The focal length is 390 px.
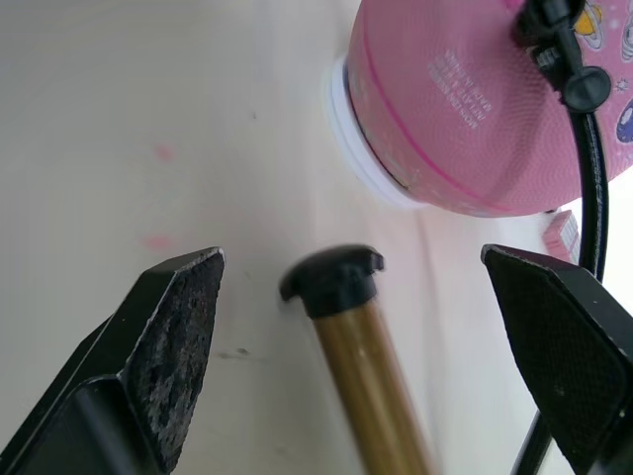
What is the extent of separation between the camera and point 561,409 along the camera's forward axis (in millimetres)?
70

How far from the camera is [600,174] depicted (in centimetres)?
13.4

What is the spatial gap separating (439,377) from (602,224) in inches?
5.16

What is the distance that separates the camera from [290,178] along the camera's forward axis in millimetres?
193

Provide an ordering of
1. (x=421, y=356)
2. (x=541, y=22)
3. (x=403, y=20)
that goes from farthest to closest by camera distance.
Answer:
(x=421, y=356), (x=403, y=20), (x=541, y=22)

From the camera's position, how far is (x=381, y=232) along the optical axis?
24.1 centimetres

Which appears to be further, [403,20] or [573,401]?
[403,20]

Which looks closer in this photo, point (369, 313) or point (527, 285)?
point (527, 285)

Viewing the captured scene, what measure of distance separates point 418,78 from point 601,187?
0.302 ft

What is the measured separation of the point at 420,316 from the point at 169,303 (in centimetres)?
19.5

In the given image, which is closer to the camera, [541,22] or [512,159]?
[541,22]

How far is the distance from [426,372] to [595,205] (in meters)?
0.128

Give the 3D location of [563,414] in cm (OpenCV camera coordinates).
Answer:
(4.5, 3.3, 7.0)

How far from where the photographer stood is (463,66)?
16.9 centimetres

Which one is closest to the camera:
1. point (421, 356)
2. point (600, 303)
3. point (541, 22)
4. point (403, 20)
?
point (600, 303)

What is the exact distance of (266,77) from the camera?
7.98 inches

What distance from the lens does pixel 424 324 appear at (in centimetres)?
23.6

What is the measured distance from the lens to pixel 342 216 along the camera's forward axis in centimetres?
21.8

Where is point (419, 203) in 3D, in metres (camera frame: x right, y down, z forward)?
(0.075, -0.022, 0.278)

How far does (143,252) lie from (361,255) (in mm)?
80

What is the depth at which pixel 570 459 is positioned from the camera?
6.8 cm

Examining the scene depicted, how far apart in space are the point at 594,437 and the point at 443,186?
166 millimetres

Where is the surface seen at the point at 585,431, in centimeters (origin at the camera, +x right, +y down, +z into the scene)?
(4.6, 3.4, 6.4)
